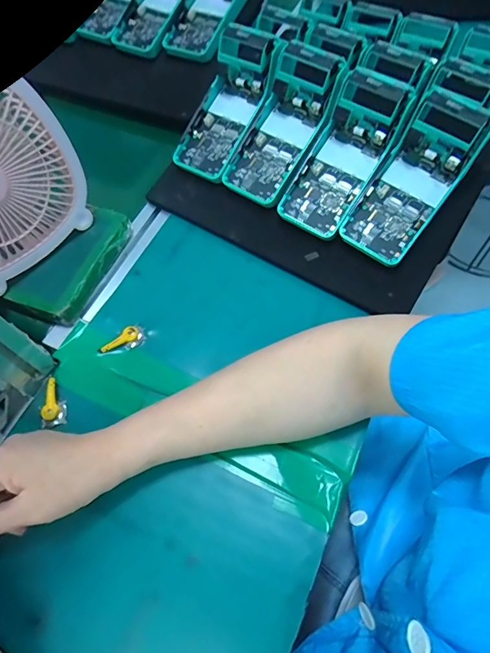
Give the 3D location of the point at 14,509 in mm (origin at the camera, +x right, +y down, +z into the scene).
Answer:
(-167, 132, 294)

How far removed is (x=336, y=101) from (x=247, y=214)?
6.15 inches

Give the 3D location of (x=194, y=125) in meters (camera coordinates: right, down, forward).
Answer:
(-0.064, -0.257, 0.519)

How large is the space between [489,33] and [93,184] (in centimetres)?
69.0

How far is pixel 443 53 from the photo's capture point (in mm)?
580

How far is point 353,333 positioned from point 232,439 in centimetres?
13.6

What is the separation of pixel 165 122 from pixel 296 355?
457mm

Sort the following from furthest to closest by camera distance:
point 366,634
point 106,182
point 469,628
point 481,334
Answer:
point 106,182 → point 366,634 → point 481,334 → point 469,628

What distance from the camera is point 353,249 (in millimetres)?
448

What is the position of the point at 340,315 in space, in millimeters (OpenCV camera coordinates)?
(104, -12, 441)

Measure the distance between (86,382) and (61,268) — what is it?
0.141 m

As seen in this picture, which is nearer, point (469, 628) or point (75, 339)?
point (469, 628)

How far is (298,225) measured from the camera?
46.5 cm

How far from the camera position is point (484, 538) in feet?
0.786

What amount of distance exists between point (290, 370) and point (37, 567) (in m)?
0.263

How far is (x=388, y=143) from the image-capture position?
447 millimetres

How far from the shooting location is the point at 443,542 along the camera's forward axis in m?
0.264

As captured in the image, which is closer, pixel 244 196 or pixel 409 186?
pixel 409 186

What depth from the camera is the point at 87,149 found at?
73.1cm

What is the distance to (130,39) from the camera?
0.613 meters

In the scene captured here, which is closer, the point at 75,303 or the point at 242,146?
the point at 75,303

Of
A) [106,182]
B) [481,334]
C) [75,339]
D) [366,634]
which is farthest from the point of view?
[106,182]

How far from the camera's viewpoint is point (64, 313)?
435mm
